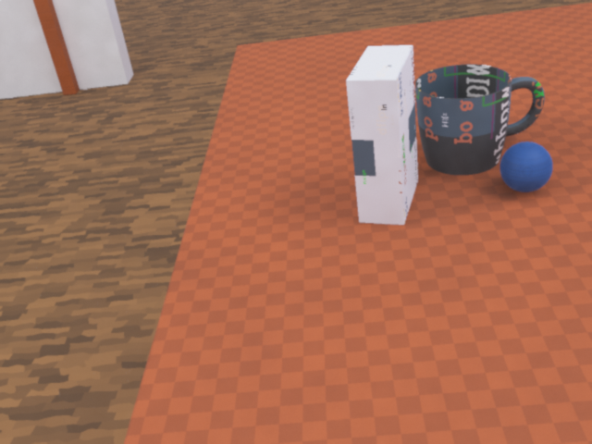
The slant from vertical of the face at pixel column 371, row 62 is 90 degrees.
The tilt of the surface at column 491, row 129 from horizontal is 86 degrees.
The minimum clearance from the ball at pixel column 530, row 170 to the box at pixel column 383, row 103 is 67 millimeters.
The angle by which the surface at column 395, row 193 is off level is 90 degrees.
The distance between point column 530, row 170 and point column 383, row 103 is 133 millimeters.
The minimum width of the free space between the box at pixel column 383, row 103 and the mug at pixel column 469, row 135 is 16 millimeters.
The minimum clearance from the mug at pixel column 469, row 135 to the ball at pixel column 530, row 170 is 18 millimeters.
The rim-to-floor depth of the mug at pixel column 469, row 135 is 67 millimeters.
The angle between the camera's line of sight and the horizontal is 31 degrees.
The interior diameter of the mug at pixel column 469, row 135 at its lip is 76 millimeters.
